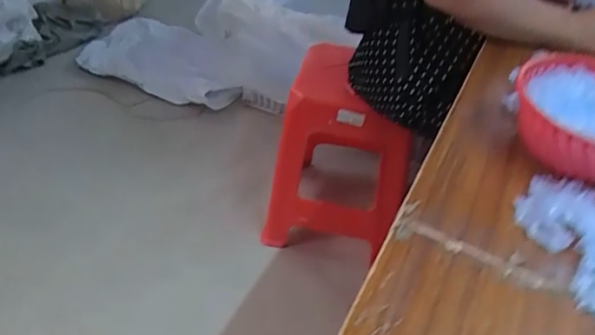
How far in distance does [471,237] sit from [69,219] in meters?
1.423

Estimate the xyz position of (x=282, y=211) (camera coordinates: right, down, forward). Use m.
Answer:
(-0.037, 0.112, 1.242)

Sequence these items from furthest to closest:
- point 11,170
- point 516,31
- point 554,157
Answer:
point 11,170 > point 516,31 > point 554,157

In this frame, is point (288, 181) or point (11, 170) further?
point (11, 170)

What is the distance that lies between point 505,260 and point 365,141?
0.659 metres

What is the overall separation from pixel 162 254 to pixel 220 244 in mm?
263

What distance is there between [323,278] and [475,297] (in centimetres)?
79.3

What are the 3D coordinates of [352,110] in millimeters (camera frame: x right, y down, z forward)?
(114, -117, 1026)

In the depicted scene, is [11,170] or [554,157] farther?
[11,170]

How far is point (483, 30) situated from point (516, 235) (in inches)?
18.72

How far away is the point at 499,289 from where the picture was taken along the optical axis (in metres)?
0.459

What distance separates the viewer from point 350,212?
1.201 meters

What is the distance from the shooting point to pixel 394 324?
1.399 feet

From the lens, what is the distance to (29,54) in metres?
1.628

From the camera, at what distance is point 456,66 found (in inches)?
34.76

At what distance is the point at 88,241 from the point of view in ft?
5.088

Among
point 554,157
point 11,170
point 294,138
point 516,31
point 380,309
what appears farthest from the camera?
point 11,170

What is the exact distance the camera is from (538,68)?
0.623m

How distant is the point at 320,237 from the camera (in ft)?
4.118

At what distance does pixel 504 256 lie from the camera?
48.1 cm

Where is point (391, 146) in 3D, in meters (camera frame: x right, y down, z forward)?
(0.200, -0.044, 1.048)

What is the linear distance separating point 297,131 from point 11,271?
40.27 inches

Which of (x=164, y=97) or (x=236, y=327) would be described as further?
(x=164, y=97)
